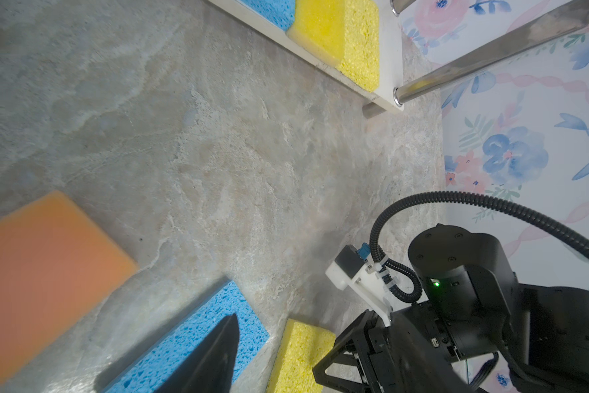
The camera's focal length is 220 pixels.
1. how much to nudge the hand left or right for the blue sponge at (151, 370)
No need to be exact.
The side-to-side move that centers the gripper on the blue sponge at (151, 370) is 13 cm left.
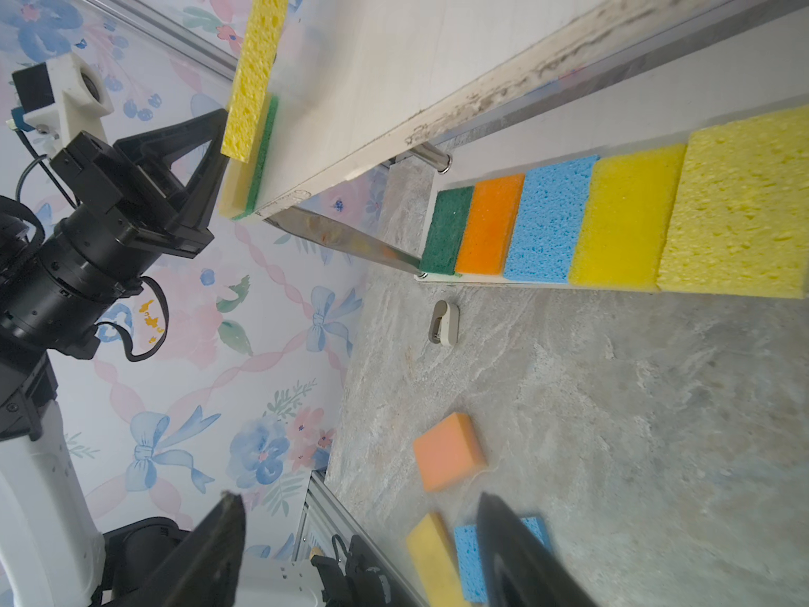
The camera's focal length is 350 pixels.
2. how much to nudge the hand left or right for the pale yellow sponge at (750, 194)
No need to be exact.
The side-to-side move that centers the gripper on the pale yellow sponge at (750, 194) is 28 cm right.
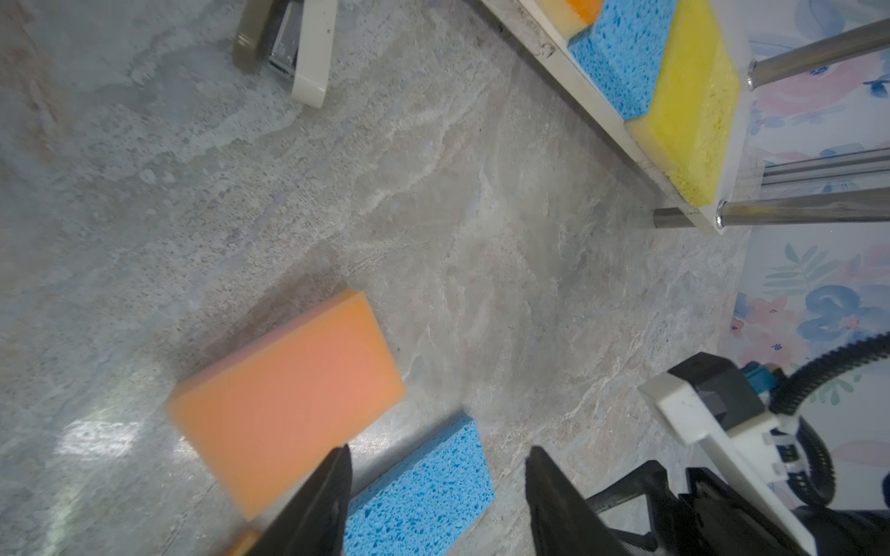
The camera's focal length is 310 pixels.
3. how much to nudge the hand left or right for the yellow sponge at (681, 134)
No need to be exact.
The side-to-side move that centers the gripper on the yellow sponge at (681, 134) is 20 cm right.
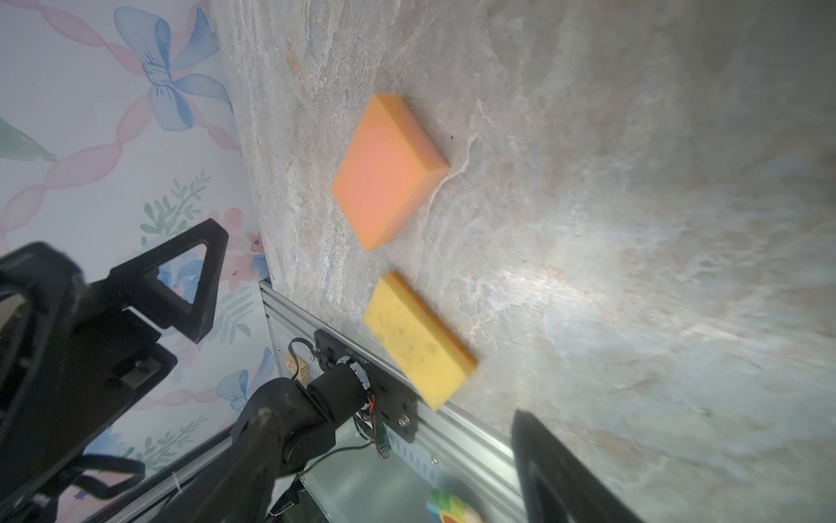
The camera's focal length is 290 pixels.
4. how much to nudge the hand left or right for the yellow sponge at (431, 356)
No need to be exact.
The side-to-side move that centers the gripper on the yellow sponge at (431, 356) is 3 cm right.
